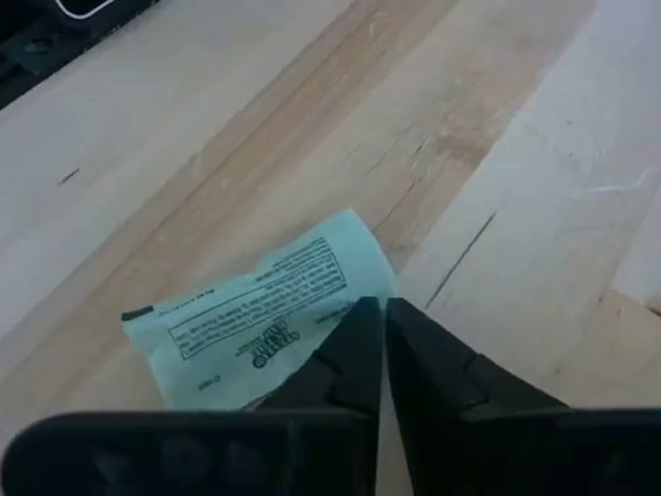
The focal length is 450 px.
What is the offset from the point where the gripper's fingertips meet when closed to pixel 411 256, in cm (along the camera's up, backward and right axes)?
(1.5, -0.9, 0.6)

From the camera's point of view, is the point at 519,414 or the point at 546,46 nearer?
the point at 519,414

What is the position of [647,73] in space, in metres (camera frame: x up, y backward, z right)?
(0.059, -0.145, 0.107)

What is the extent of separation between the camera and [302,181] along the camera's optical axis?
13.1 cm

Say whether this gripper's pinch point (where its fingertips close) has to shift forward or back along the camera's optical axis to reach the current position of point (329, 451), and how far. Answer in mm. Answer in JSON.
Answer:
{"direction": "back", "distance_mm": 73}

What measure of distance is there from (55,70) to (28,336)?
9.8 cm

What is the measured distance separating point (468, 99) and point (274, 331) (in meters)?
0.096

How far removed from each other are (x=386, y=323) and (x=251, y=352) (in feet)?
0.109

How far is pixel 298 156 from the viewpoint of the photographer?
0.445ft

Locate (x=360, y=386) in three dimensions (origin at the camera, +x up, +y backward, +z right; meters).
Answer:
(-0.020, -0.064, 0.004)

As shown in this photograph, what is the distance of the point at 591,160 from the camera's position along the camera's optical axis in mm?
129

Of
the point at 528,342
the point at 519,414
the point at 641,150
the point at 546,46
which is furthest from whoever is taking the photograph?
the point at 546,46

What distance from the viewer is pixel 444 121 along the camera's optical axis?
13.9 centimetres

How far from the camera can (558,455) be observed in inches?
1.42

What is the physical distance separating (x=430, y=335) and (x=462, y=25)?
0.128m

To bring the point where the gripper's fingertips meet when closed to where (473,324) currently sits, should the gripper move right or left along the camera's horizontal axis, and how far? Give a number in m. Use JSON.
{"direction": "right", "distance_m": 0.020}

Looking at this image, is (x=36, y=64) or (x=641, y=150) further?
(x=36, y=64)

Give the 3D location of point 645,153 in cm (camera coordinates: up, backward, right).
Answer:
(2.8, -12.9, 9.5)

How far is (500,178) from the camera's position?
12.8 centimetres

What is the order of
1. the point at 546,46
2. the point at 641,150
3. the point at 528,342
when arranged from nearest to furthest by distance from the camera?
the point at 528,342 < the point at 641,150 < the point at 546,46

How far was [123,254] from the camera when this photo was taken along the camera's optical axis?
4.85 inches

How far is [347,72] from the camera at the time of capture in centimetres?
15.2

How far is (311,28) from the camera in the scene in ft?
0.536

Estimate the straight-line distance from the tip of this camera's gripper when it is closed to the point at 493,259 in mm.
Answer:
32

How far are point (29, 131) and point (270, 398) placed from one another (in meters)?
0.135

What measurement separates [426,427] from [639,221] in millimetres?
91
